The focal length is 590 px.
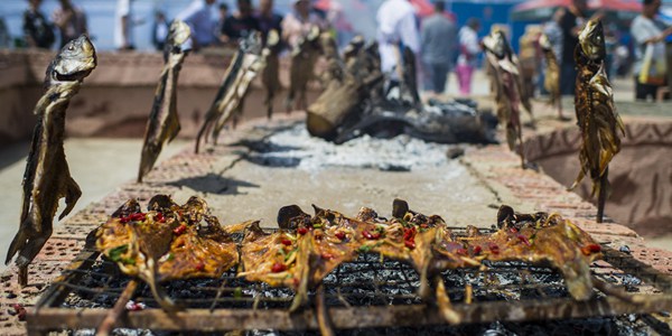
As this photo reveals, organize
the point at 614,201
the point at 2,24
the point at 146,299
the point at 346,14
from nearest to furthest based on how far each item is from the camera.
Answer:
the point at 146,299
the point at 614,201
the point at 2,24
the point at 346,14

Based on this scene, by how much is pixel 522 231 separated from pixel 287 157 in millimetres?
4253

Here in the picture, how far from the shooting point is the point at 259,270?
8.95ft

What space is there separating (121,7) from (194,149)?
683 cm

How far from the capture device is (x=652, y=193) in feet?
26.5

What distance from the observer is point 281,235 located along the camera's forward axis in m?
3.03

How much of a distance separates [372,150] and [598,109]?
12.3 ft

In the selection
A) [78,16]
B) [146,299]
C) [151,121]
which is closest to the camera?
[146,299]

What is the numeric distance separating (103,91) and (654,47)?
10.3 meters

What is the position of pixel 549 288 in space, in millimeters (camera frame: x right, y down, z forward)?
(1162, 656, 3230)

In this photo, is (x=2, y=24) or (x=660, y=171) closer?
(x=660, y=171)

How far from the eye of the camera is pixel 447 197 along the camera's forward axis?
17.5 feet

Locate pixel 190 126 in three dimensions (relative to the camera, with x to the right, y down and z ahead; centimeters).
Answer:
(-294, -85, 1201)

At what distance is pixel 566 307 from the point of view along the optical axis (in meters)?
2.49

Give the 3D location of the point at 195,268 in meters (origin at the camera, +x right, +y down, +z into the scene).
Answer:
(-0.65, 0.46, 2.73)

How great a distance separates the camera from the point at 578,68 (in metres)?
4.12

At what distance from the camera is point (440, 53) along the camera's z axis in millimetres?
13398

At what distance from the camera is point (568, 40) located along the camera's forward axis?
1098 cm

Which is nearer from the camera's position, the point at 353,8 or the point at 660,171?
the point at 660,171

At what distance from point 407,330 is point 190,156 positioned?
4.53m

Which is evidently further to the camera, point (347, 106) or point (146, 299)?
point (347, 106)

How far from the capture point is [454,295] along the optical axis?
10.2 feet

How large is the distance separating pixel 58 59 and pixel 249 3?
788 centimetres
